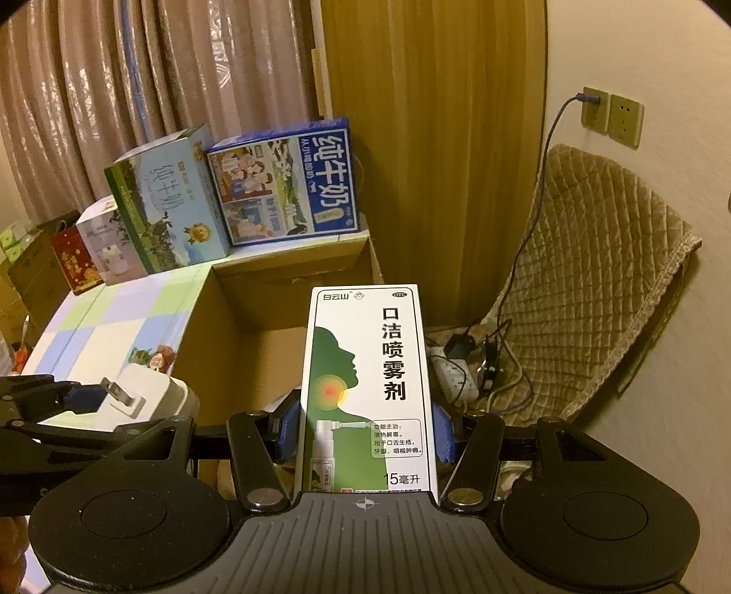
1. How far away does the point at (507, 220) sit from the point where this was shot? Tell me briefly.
Depth: 82.2 cm.
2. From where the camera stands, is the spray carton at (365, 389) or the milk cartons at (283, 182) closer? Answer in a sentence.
The spray carton is closer.
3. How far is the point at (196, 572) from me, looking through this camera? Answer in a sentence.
The depth is 3.5 cm.
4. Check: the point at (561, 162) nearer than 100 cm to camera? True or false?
True
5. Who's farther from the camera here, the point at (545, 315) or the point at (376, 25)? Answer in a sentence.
The point at (545, 315) is more distant.
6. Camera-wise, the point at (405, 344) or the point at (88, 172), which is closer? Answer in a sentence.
The point at (405, 344) sits closer.
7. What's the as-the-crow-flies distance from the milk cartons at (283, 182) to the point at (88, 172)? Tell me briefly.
Around 138.0 cm.
